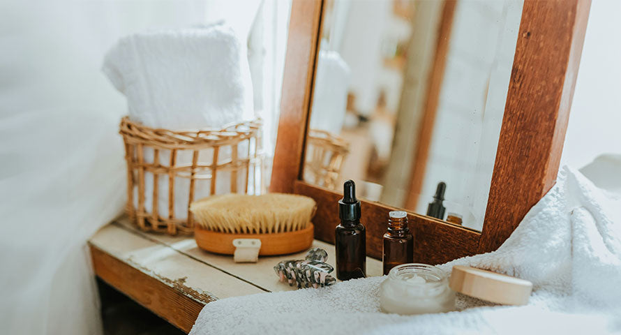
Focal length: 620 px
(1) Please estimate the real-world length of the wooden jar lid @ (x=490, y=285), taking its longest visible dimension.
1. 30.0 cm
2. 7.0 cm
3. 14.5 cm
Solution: 2.
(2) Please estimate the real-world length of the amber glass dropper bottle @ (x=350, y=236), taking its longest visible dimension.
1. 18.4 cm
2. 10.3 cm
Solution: 2.
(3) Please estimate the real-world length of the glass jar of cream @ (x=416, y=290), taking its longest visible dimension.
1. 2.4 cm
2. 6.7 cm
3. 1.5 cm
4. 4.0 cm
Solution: 2.
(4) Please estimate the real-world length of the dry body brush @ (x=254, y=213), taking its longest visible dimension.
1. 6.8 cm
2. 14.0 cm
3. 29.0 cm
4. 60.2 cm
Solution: 2.
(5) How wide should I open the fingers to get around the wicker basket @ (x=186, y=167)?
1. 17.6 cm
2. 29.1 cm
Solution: 1.
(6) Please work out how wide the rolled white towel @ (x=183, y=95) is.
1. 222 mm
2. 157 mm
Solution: 2.
